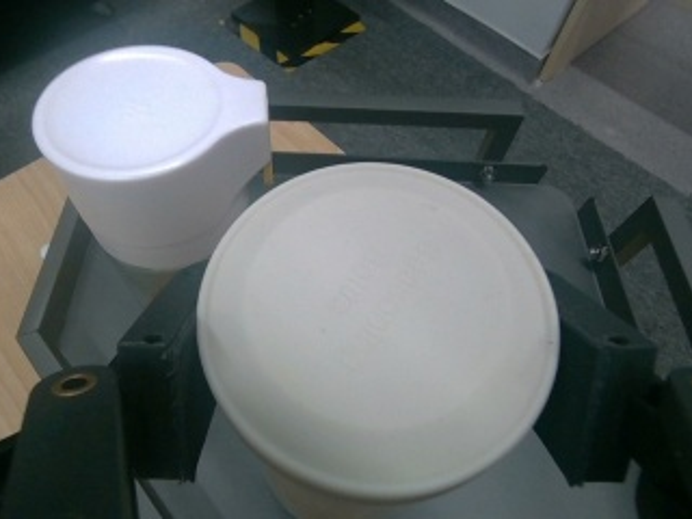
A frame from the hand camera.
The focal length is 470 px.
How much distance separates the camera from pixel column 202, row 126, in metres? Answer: Somewhere near 0.158 metres.
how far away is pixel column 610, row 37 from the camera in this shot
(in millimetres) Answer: It's roughly 1808 millimetres from the lens.
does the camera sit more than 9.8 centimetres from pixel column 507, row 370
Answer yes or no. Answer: No
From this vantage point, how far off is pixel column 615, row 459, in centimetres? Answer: That's 7.7 centimetres.
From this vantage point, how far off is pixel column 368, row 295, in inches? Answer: Approximately 3.2 inches.
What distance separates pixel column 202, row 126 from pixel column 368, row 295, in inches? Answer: Around 4.2 inches.
